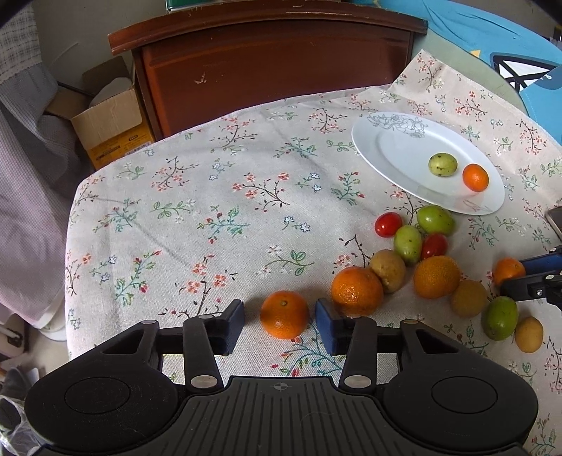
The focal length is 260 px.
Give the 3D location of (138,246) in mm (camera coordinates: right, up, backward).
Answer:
(-123, -3, -201)

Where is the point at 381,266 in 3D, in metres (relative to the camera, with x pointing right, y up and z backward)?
(0.065, -0.015, -0.161)

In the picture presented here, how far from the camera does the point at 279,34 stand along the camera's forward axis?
0.841ft

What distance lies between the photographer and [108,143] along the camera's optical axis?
1.212 feet

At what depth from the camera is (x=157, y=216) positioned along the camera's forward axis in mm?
221

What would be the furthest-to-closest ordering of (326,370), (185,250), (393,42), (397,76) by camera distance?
1. (397,76)
2. (393,42)
3. (185,250)
4. (326,370)

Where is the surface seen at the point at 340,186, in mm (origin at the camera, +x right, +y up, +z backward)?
(56, 53, -240)

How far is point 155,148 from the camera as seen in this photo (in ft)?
0.933

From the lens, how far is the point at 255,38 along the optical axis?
0.249m

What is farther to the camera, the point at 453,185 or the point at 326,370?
the point at 453,185

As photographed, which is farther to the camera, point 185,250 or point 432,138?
point 432,138

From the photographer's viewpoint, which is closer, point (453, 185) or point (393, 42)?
point (453, 185)

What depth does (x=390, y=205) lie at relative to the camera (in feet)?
0.738

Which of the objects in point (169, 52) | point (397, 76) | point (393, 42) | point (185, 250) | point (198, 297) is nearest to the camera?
point (198, 297)

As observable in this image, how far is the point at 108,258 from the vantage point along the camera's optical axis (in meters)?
0.192

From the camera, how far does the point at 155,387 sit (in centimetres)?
5.4

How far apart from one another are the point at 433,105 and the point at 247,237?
1.354ft

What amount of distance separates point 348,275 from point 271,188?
120 millimetres

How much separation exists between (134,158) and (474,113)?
0.504 m

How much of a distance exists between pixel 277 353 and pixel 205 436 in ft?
0.369

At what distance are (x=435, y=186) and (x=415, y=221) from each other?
0.061m

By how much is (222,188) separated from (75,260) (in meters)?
0.161

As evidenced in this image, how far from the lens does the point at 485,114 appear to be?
0.926ft
